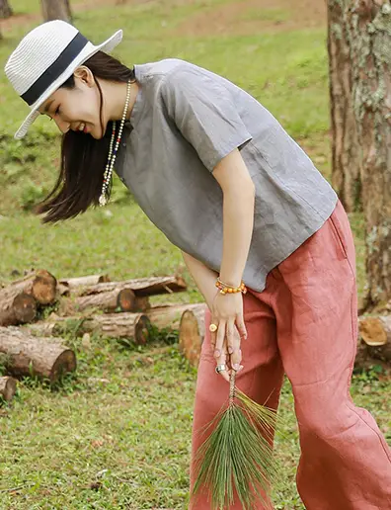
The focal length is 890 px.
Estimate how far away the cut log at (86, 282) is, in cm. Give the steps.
Edge pixels: (58, 284), (109, 278)
True span ~ 33.0 cm
Span in pixels = sqrt((109 - 58)**2 + (284 - 278)**2) = 51 px
Depth = focal length * true span / span in pixels = 890 * 33.0 / 51 = 575.9 cm
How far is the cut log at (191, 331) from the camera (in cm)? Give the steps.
Edge pixels: (196, 304), (195, 366)
True span ~ 33.9 cm
Span in pixels = sqrt((196 - 195)**2 + (366 - 304)**2) = 62 px
Depth = focal length * true span / span in pixels = 890 * 33.9 / 62 = 486.6 cm
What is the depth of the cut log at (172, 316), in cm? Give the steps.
Edge pixels: (146, 314), (204, 312)
True span ~ 34.4 cm
Span in pixels = sqrt((204 - 146)**2 + (314 - 312)**2) = 58 px
Depth = focal length * true span / span in pixels = 890 * 34.4 / 58 = 527.9 cm
